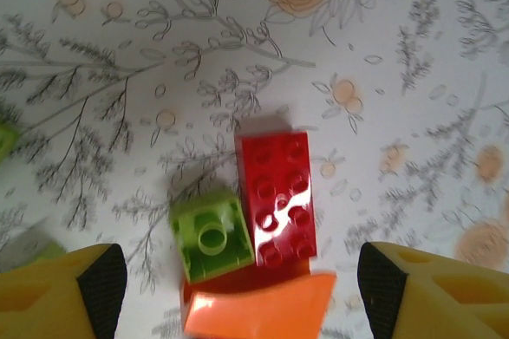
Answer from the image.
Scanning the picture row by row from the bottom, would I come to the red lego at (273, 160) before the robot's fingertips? Nope.
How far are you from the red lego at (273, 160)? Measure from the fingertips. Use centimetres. My estimate: 6.7 centimetres.
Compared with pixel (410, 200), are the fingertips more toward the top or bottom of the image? The fingertips are nearer the bottom of the image than pixel (410, 200).
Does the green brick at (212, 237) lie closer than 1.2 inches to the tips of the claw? Nope.
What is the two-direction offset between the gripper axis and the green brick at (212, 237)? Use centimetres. It's 1.3 centimetres left and 3.7 centimetres down.
